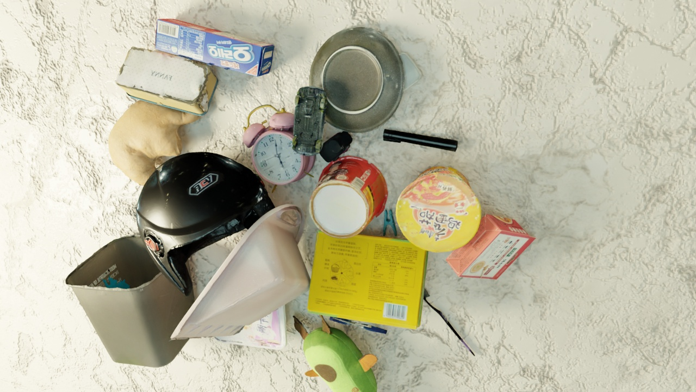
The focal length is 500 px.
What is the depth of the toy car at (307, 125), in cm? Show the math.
Opposite edges: (311, 86), (305, 155)
Actual size ≈ 12.0 cm
Size in the image = √((311 - 305)² + (155 - 86)²) = 69 px
Depth = focal length · actual size / size in the image = 500 · 12.0 / 69 = 87.0 cm
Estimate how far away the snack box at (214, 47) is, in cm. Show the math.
Opposite edges: (155, 32), (272, 62)
Actual size ≈ 21.6 cm
Size in the image = √((272 - 155)² + (62 - 32)²) = 121 px
Depth = focal length · actual size / size in the image = 500 · 21.6 / 121 = 89.3 cm
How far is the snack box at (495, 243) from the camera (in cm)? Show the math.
Opposite edges: (513, 219), (460, 277)
Actual size ≈ 13.9 cm
Size in the image = √((513 - 460)² + (277 - 219)²) = 79 px
Depth = focal length · actual size / size in the image = 500 · 13.9 / 79 = 88.0 cm
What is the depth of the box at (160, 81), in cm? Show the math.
Opposite edges: (121, 67), (214, 92)
Actual size ≈ 17.9 cm
Size in the image = √((214 - 121)² + (92 - 67)²) = 96 px
Depth = focal length · actual size / size in the image = 500 · 17.9 / 96 = 93.2 cm
